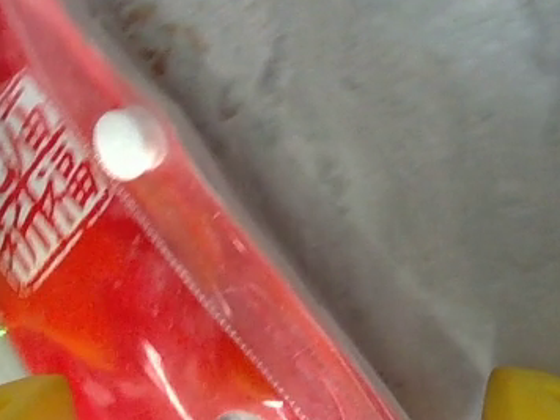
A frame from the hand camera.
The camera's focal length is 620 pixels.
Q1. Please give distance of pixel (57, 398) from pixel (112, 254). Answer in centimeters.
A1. 3.7 cm

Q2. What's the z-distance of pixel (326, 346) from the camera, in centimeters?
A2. 10.4 cm

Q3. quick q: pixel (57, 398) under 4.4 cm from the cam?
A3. No

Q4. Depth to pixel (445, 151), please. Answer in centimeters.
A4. 9.5 cm

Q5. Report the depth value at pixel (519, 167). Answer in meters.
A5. 0.090 m

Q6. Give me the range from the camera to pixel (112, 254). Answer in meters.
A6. 0.122 m

